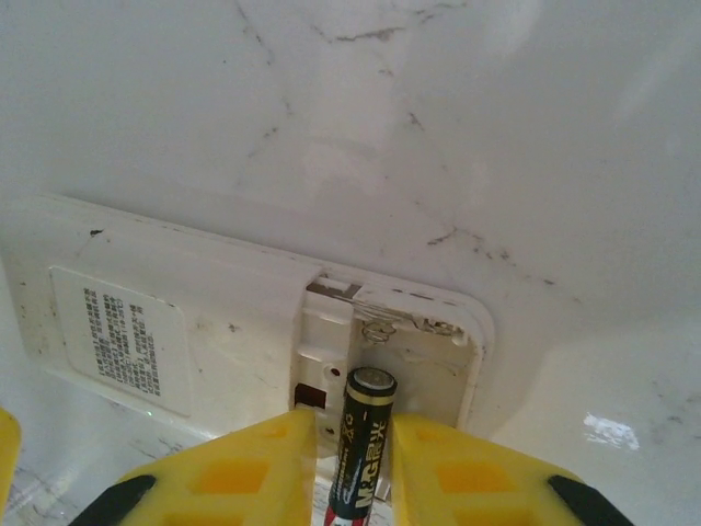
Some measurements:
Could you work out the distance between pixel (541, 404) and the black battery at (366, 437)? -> 1.4in
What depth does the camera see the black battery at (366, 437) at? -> 3.4in
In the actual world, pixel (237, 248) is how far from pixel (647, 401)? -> 3.4in
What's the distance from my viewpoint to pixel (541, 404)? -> 3.4in
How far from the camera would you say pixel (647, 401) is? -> 3.1in
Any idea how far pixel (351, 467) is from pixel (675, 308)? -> 2.6in
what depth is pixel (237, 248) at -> 3.8in
